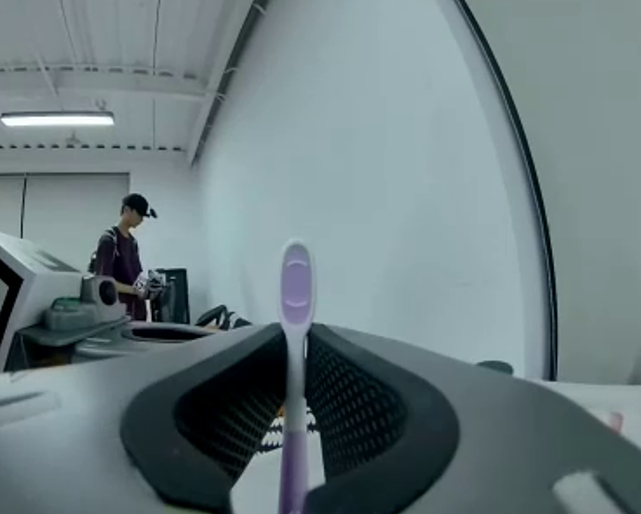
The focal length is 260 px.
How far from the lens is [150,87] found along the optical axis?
6.048ft

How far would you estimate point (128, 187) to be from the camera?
338.5 centimetres

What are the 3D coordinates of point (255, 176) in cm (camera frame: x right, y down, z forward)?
(-41.6, -50.3, 157.6)

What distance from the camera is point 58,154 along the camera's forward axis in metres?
2.72

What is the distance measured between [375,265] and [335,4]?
3.194 ft

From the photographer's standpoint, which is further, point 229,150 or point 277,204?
point 229,150

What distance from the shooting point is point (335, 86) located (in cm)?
80.3

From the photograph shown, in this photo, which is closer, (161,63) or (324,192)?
(324,192)

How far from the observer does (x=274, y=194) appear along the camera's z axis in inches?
53.17

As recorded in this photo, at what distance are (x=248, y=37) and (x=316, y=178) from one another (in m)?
1.54

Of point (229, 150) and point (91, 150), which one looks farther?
point (91, 150)

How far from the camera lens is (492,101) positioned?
478 mm

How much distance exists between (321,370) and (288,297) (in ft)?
0.10

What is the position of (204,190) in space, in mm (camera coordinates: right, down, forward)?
(-1624, -889, 3375)

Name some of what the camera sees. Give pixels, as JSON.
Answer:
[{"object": "purple toothbrush", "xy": [295, 412]}]

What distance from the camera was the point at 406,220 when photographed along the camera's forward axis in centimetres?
65.6

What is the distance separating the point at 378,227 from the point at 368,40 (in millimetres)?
580

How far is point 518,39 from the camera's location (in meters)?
0.43
